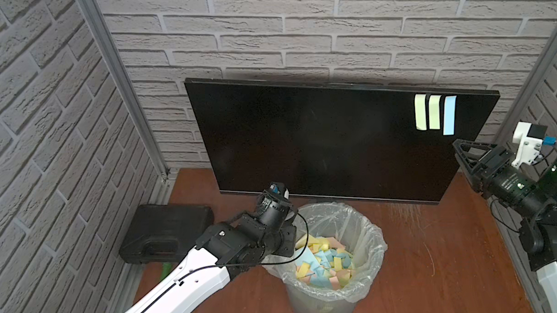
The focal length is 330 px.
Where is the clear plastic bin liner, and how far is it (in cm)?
(337, 256), 90.1 cm
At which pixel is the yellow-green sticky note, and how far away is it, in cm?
(434, 102), 65.1 cm
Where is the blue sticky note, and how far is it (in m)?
(450, 101), 0.647 m
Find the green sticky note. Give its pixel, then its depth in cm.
(419, 99), 64.7 cm
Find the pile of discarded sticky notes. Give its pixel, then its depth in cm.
(323, 261), 85.5 cm
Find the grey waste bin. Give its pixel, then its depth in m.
(323, 312), 0.771 m
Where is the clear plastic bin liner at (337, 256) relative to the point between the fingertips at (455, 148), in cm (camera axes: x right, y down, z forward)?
-20.6, 25.1, 25.4
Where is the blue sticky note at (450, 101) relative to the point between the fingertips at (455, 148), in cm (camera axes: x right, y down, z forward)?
-1.1, -9.2, 0.0
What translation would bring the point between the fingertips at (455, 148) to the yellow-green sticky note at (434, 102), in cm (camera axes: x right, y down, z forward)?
-4.0, -9.1, 0.4
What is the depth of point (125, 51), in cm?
91.5
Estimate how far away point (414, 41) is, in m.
0.897
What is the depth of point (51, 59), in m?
0.710
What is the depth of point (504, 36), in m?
0.886
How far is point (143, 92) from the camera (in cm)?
101.3
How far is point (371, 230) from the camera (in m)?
0.749
